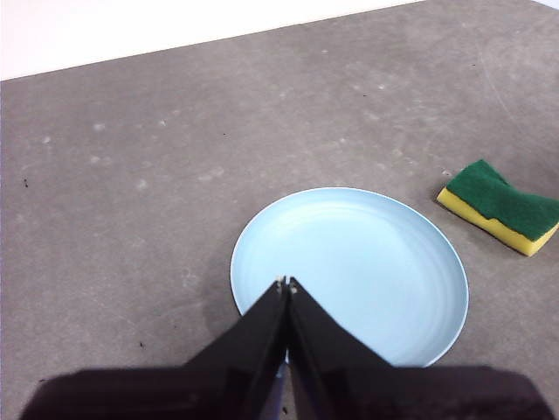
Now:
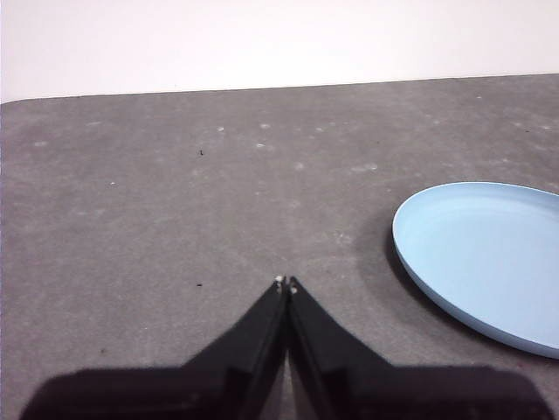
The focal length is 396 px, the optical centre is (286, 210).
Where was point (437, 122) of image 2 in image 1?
[282, 94]
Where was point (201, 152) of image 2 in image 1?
[25, 183]
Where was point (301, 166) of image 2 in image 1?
[144, 184]
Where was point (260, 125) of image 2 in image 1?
[94, 126]
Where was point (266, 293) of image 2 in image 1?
on the gripper
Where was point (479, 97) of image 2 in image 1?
[324, 51]
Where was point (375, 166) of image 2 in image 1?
[221, 170]
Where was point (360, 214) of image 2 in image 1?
[206, 242]
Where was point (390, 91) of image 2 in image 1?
[237, 52]
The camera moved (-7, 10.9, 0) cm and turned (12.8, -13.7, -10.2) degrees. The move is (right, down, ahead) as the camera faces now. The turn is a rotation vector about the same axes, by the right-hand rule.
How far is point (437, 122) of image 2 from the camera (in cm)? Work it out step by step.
Same point in image 1: (282, 94)
Lens distortion: small
Without the rotation = (282, 94) rotated by (-12.8, 13.7, 10.2) degrees = (389, 193)
Parallax in y = 193 - 122 = 71 px
Pixels from centre = 193 - 210 = -17 px
Depth = (focal length * move down - pixels from centre * move ahead) / parallax = (396 * 10.9 - (-17) * 0) / 71 = (4316.4 - 0) / 71 = 4316.4 / 71 = 60.8 cm
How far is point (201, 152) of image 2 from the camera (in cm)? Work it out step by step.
Same point in image 1: (25, 183)
Lens distortion: small
Without the rotation = (25, 183) rotated by (-12.8, 13.7, 10.2) degrees = (145, 237)
Parallax in y = 237 - 152 = 85 px
Pixels from centre = 237 - 210 = 27 px
Depth = (focal length * move down - pixels from centre * move ahead) / parallax = (396 * 10.9 - 27 * 0) / 85 = (4316.4 - 0) / 85 = 4316.4 / 85 = 50.8 cm
